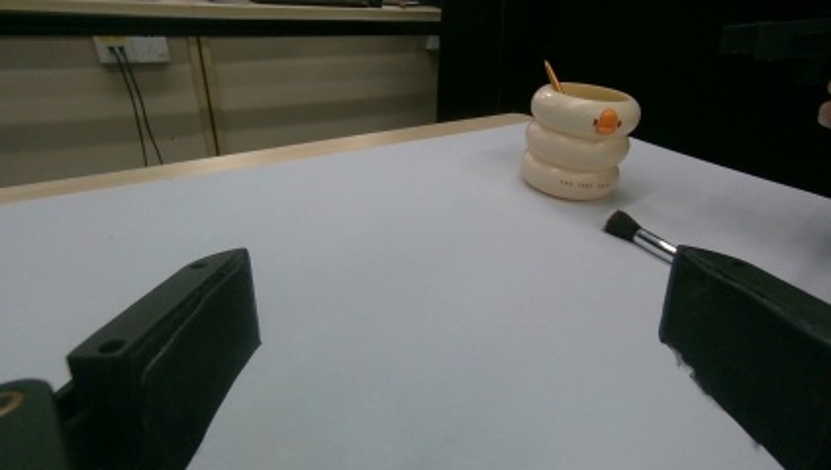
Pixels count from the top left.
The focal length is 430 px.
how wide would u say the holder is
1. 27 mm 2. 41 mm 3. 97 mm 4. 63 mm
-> 3. 97 mm
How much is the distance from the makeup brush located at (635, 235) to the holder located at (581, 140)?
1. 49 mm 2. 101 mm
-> 2. 101 mm
